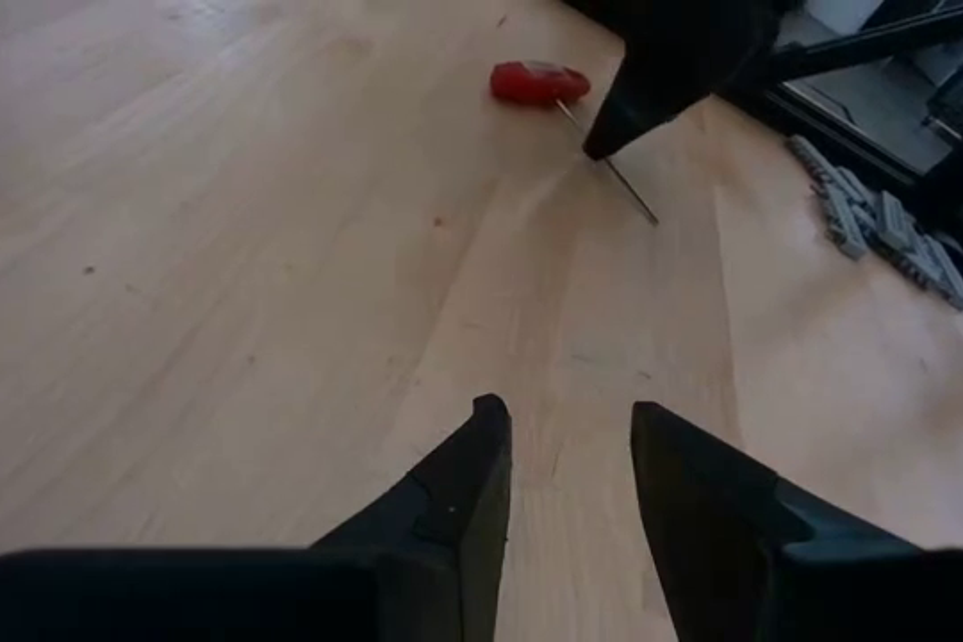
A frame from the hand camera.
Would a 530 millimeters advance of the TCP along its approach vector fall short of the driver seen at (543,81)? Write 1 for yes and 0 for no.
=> 0
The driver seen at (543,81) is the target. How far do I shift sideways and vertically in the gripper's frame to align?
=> right: 6 millimeters, then up: 75 millimeters
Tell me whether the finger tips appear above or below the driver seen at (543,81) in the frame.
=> below
